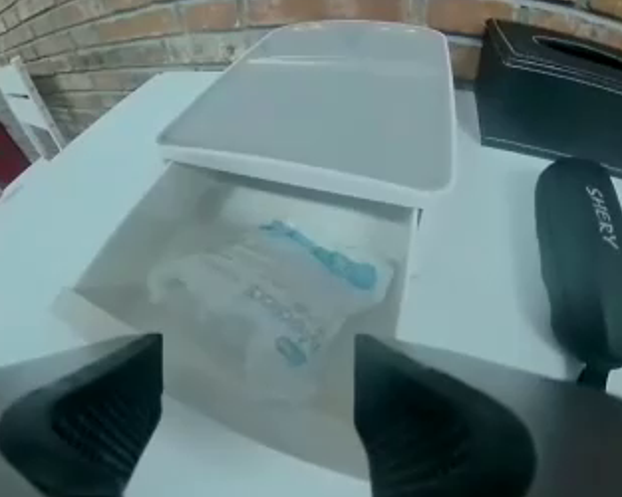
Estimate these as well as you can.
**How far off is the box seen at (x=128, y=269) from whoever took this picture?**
Looks like 16.7 cm.

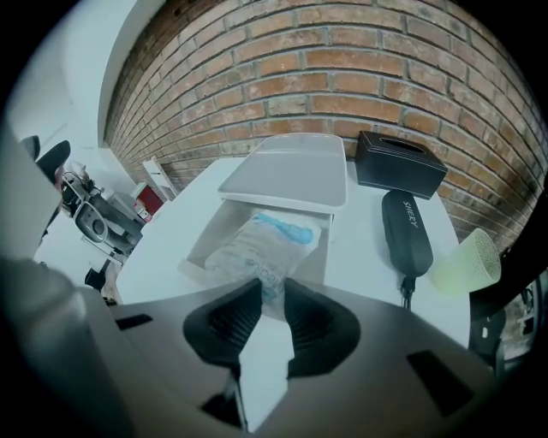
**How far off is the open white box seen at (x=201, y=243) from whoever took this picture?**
Looks like 16.1 cm.

